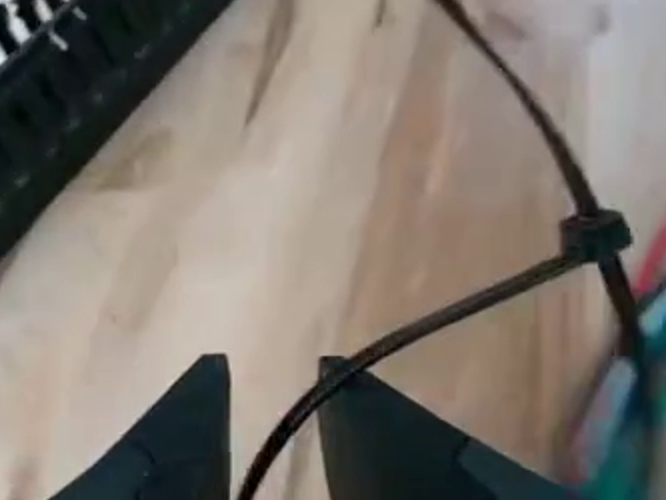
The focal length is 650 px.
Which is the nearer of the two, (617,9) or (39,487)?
(39,487)

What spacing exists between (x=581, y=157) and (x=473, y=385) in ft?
0.24

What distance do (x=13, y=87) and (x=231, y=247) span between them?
0.09 meters

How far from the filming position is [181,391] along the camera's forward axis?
8.6 cm

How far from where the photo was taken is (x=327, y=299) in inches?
6.70

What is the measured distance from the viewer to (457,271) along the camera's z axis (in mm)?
167

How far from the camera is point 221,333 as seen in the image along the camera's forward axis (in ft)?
0.56

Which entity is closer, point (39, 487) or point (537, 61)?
point (39, 487)

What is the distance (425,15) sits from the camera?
0.24 m

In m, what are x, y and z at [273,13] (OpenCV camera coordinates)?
(-0.026, -0.098, 0.272)

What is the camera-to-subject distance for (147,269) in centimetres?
19.3

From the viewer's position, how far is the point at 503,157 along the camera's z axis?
18.9 cm

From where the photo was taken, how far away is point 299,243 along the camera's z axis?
18.5cm

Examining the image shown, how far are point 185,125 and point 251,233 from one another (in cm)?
6.7

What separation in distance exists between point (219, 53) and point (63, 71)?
68 mm

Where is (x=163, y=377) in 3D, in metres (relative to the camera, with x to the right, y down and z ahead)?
(-0.045, 0.034, 0.166)

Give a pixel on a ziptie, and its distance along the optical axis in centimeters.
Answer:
[455, 317], 15.3 centimeters

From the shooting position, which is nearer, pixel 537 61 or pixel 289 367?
pixel 289 367
